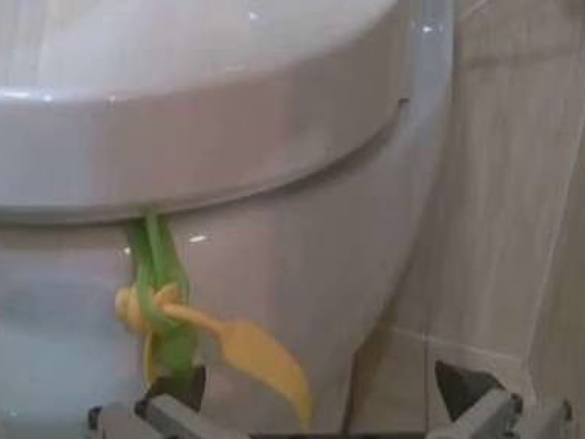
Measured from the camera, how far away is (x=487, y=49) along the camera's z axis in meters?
0.81

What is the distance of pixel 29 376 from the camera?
0.771ft

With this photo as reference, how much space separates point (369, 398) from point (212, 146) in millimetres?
750

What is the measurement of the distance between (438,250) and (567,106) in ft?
0.92

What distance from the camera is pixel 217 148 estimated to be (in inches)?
8.92

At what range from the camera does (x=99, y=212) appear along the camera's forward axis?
0.21 metres

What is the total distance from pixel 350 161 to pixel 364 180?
2.1 cm

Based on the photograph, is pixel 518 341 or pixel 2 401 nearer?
pixel 2 401

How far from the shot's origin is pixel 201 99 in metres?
0.22

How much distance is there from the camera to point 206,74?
0.712ft

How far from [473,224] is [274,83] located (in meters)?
0.74

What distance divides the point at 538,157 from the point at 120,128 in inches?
31.38

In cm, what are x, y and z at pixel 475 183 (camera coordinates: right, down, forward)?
(32.3, -4.8, 86.9)

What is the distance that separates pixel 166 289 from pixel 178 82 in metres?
0.07

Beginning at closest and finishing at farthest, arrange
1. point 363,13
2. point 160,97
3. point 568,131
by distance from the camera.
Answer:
point 160,97 < point 363,13 < point 568,131

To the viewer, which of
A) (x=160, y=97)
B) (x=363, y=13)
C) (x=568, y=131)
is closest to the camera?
(x=160, y=97)

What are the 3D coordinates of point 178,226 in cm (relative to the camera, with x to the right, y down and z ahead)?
(-5.3, 0.3, 23.5)

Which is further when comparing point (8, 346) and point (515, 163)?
point (515, 163)

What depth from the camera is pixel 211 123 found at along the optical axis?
8.73 inches

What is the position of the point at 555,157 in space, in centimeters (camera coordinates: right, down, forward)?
(44.3, -7.8, 82.4)

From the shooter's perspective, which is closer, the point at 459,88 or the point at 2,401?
the point at 2,401

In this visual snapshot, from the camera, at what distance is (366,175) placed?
0.33m

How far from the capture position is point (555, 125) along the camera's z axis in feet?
2.67
